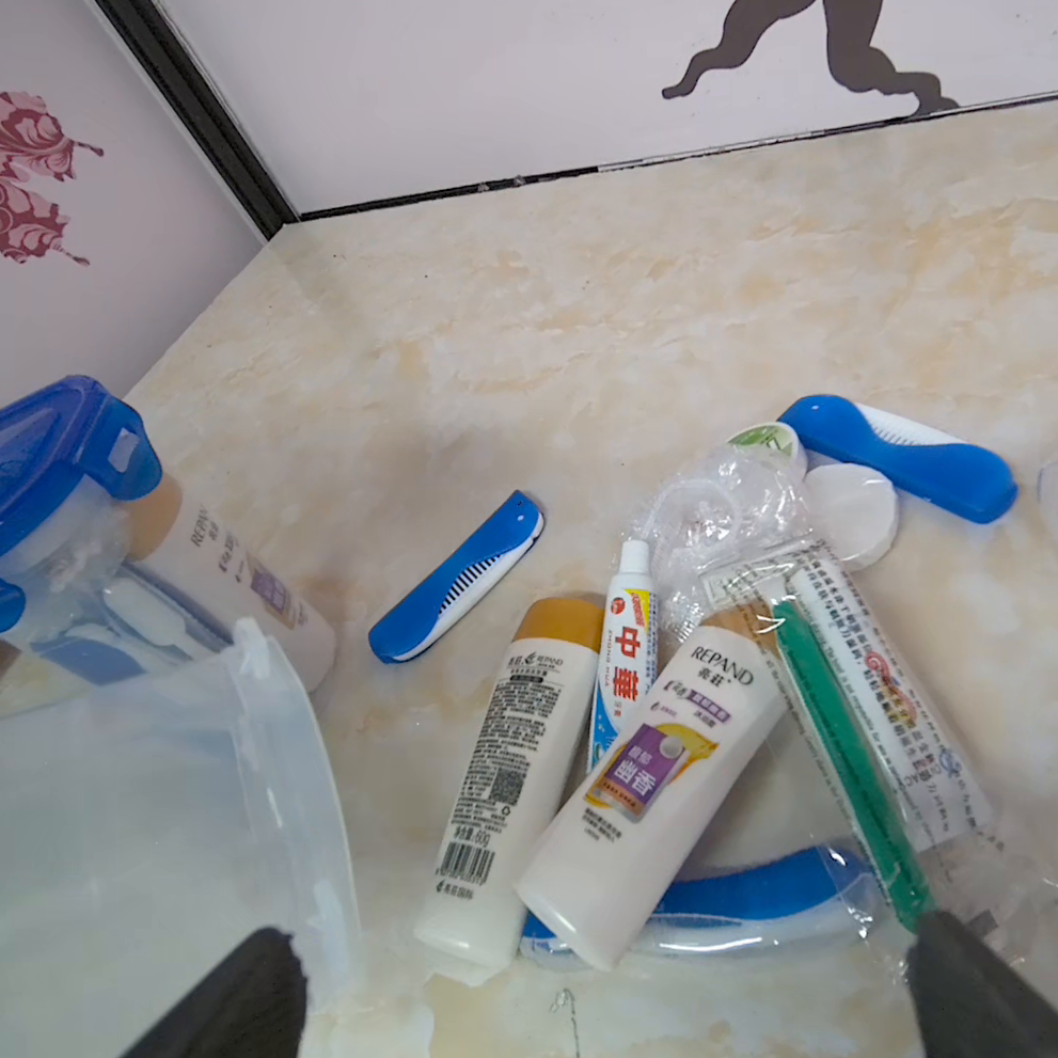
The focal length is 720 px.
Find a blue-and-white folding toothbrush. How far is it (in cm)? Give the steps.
Location: (448, 594)
Opposite edges: (379, 657), (539, 506)
Size in pixels = sqrt((539 - 379)^2 + (657 - 506)^2) = 220 px
Actual size: about 9.7 cm
Depth = focal length * actual size / size in pixels = 720 * 9.7 / 220 = 31.7 cm
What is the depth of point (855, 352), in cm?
33.8
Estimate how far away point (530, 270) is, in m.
0.495
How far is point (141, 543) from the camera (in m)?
0.252
